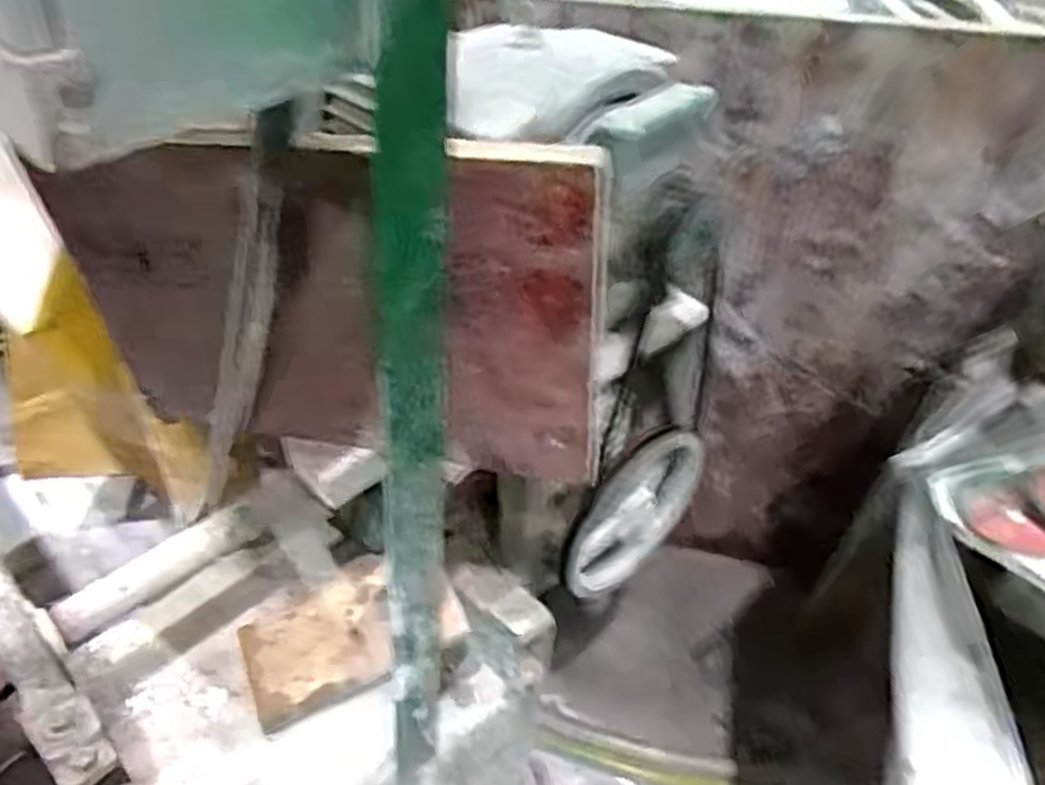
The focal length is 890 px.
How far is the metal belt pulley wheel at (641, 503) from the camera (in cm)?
95.1
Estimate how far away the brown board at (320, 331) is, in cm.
64.0
